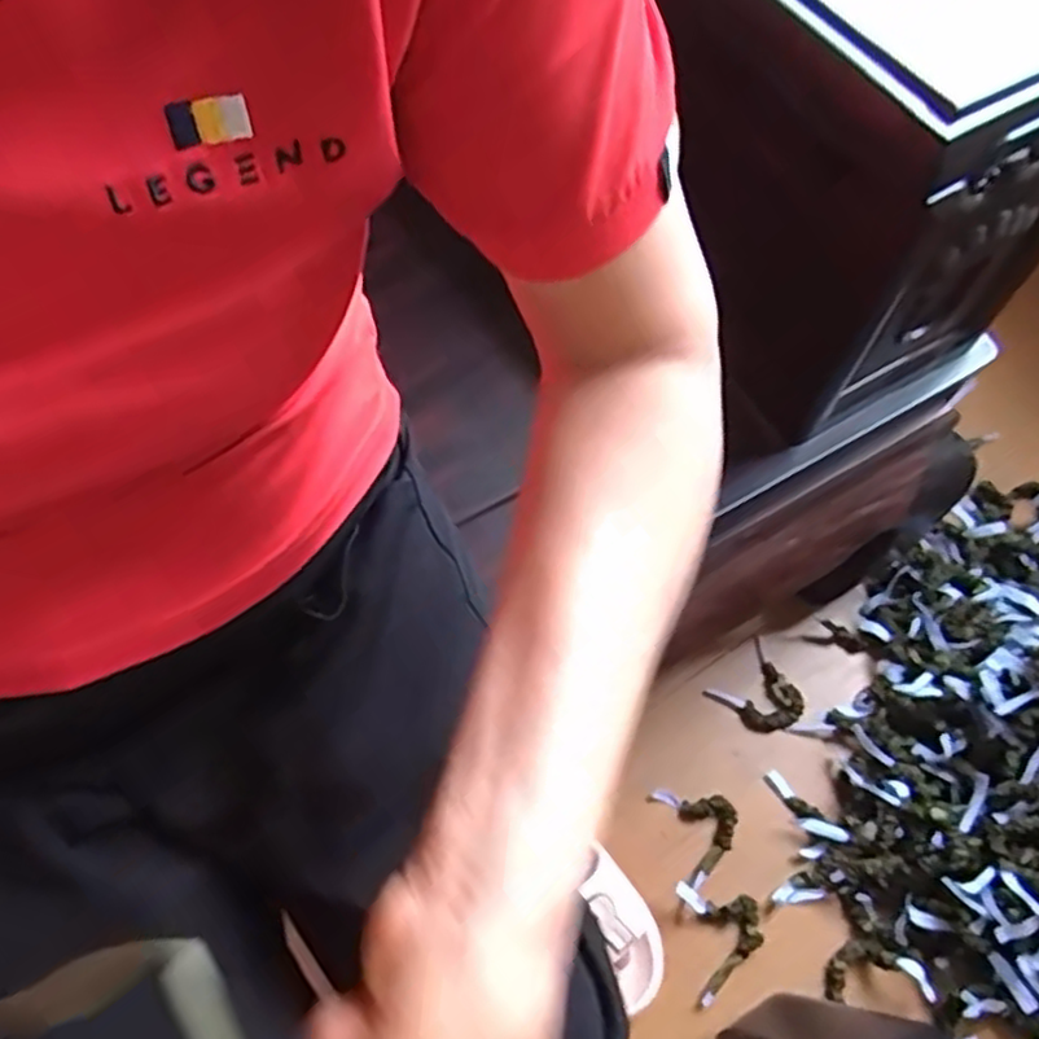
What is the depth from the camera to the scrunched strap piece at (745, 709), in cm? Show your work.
Edges: (703, 692), (804, 708)
Real span across the view ≈ 11.9 cm
Span in pixels = √((804 - 703)² + (708 - 692)²) = 102 px
Focal length ≈ 810 px
Depth = focal length · real span / span in pixels = 810 · 11.9 / 102 = 94.5 cm
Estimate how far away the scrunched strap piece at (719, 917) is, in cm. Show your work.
Edges: (682, 881), (706, 1008)
Real span across the view ≈ 13.1 cm
Span in pixels = √((706 - 682)² + (1008 - 881)²) = 129 px
Depth = focal length · real span / span in pixels = 810 · 13.1 / 129 = 82.3 cm
